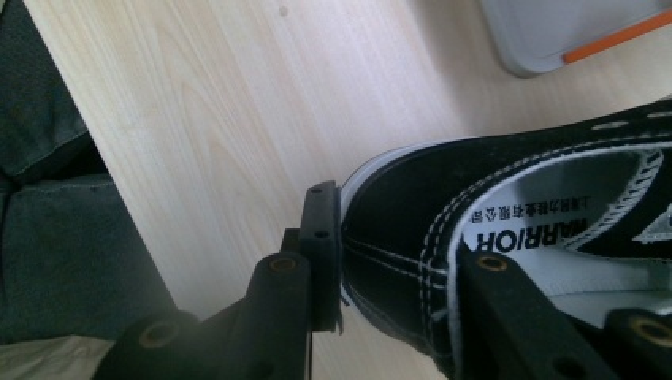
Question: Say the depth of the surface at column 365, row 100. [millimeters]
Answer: It's 233 mm away.

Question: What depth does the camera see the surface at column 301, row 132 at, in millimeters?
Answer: The camera is 232 mm from the surface at column 301, row 132.

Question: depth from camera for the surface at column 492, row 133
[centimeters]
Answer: It's 23.9 cm away.

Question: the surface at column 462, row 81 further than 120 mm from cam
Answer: yep

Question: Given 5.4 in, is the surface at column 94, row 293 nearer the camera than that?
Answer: nope

